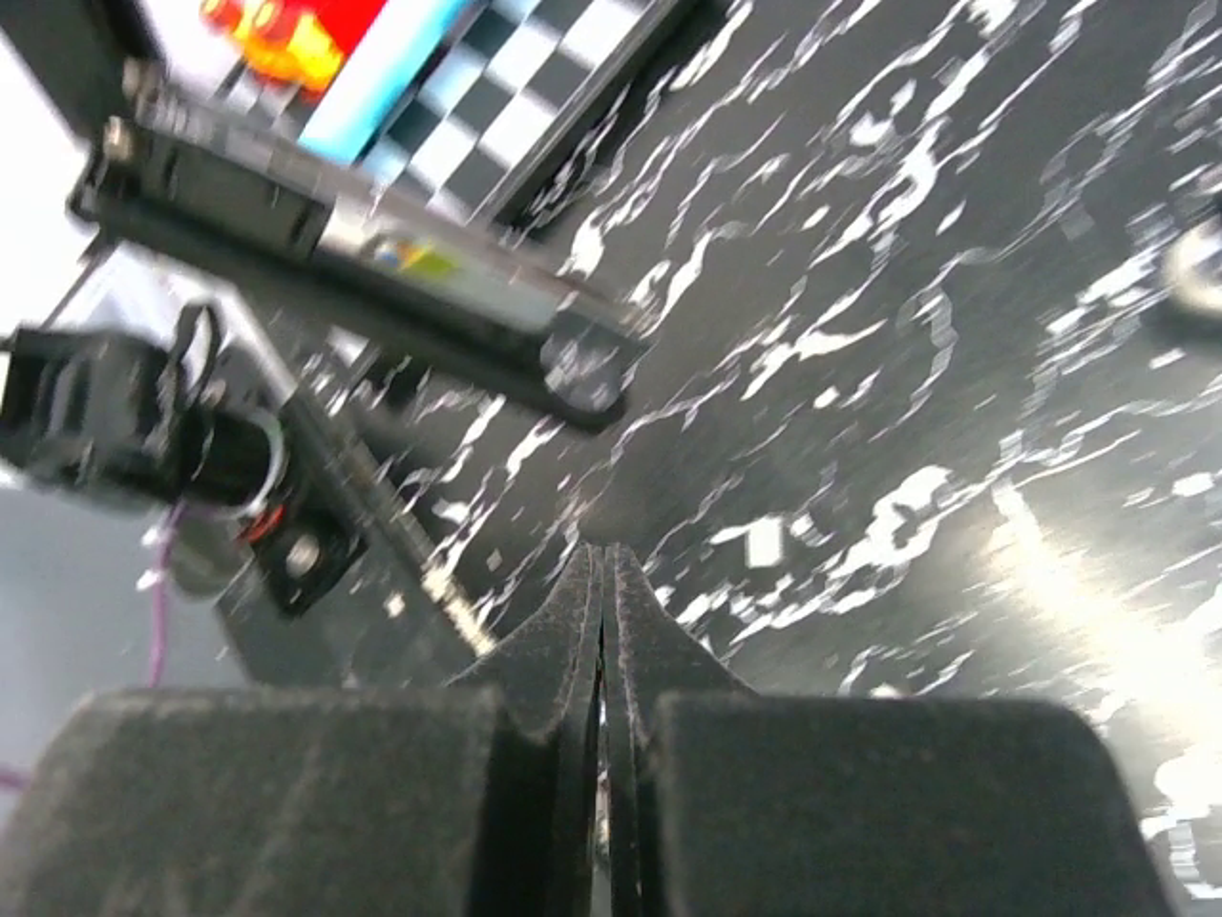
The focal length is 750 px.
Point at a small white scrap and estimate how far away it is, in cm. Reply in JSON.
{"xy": [766, 533], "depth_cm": 33.0}
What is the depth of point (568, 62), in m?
0.419
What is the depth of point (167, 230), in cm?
16.9
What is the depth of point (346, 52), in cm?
46.8
